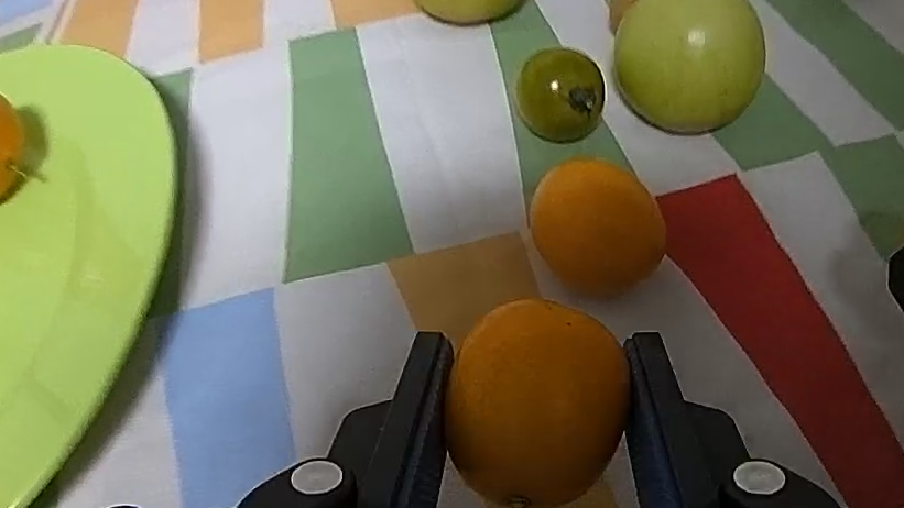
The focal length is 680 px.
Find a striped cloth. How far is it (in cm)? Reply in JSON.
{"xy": [363, 169], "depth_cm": 20.5}
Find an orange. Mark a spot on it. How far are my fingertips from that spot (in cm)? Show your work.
Where the fingertips would meet: at (534, 356), depth: about 13.1 cm
Orange: at (541, 377), depth: about 9.9 cm
Ahead = object depth - fingertip depth = 9.9 - 13.1 = -3.2 cm
Right of the fingertips: about 0.1 cm
Down from the fingertips: about -0.5 cm
Total distance = sqrt(ahead^2 + right^2 + down^2) = sqrt((-3.2)^2 + 0.1^2 + (-0.5)^2) = 3.2 cm
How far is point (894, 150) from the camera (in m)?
0.213
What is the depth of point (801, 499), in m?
0.072
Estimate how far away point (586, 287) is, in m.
0.166
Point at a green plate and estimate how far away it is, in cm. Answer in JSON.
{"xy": [2, 318], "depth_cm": 15.8}
